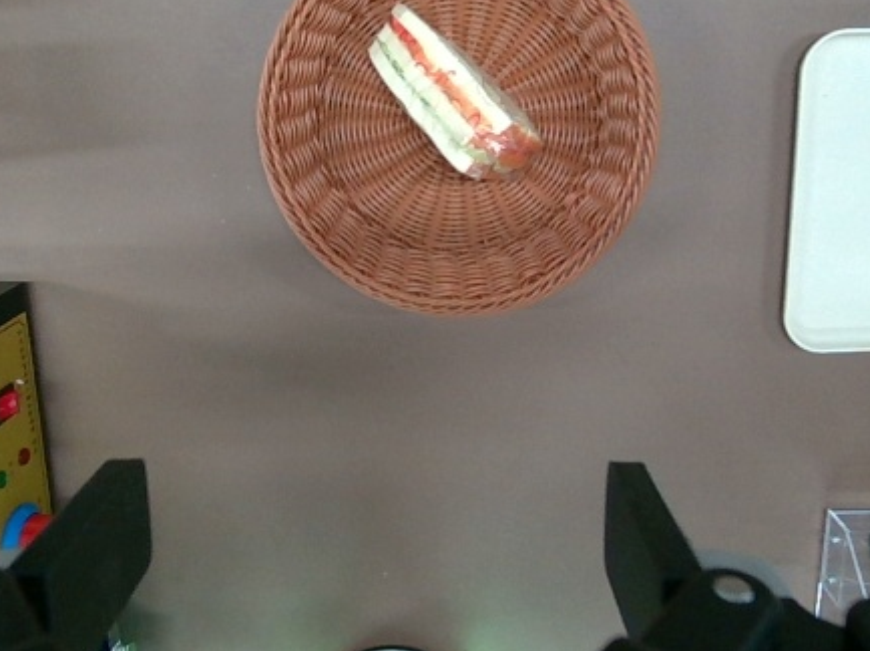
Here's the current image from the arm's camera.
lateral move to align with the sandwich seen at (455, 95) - right 2.3 cm
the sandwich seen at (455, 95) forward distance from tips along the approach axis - 37.1 cm
